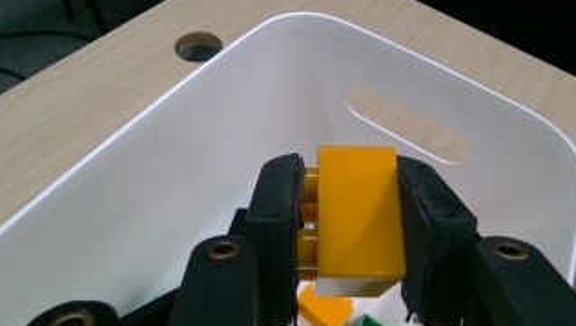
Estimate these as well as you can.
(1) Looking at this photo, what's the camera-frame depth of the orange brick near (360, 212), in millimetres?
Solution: Around 92 mm.
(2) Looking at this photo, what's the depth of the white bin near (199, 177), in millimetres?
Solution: Around 242 mm.
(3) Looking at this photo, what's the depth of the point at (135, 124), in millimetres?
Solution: Around 174 mm.
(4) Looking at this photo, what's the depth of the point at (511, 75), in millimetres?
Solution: Around 436 mm.
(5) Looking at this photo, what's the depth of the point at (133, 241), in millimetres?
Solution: Around 215 mm.
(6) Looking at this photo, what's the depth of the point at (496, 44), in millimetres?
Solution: Around 466 mm.
